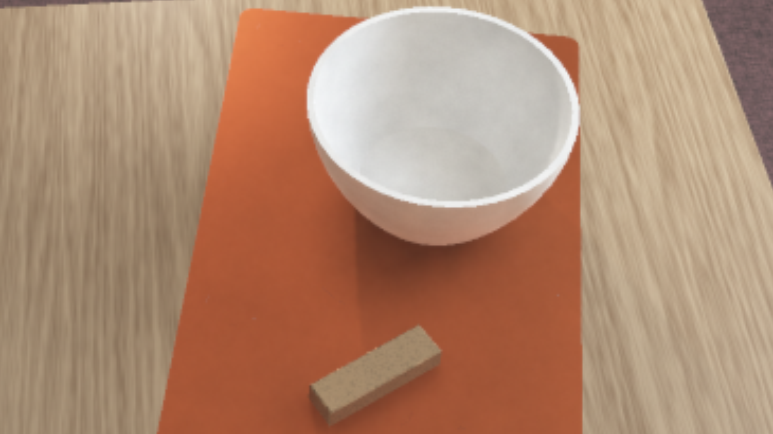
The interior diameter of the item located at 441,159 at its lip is 131 mm.
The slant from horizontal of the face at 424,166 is 0°.
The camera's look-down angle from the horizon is 51°.
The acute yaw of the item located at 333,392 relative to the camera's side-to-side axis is 35°.
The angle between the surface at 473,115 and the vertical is 32°.
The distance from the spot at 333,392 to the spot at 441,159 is 168 mm.
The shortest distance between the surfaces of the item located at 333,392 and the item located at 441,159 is 45 mm.
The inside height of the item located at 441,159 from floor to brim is 64 mm.
